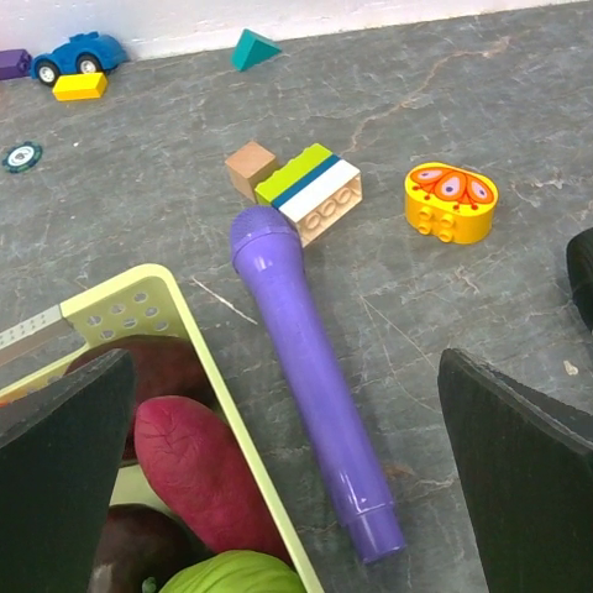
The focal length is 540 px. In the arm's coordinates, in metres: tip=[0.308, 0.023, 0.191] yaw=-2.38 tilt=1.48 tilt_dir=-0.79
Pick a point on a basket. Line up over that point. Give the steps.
Basket: pixel (135, 303)
Where the gripper would land: (339, 493)
Gap right in the image ≈ -0.111 m
Gap up in the image ≈ 0.101 m
Image right, in the arm's axes = (cos(yaw), sin(yaw)) = (cos(-2.38), sin(-2.38)) = (-0.724, -0.690)
Image up, in the arm's axes = (-sin(yaw), cos(yaw)) = (0.690, -0.724)
Move = gap right × image right + gap up × image up = -0.111 × (-0.724, -0.690) + 0.101 × (0.690, -0.724) = (0.150, 0.003) m
Goal = tip + move = (0.308, 0.023) + (0.150, 0.003) = (0.458, 0.026) m
Length of the move = √(0.150² + 0.003²) = 0.150 m
Lined up before the move (within 0.02 m)? 0.150 ≥ 0.02, so no
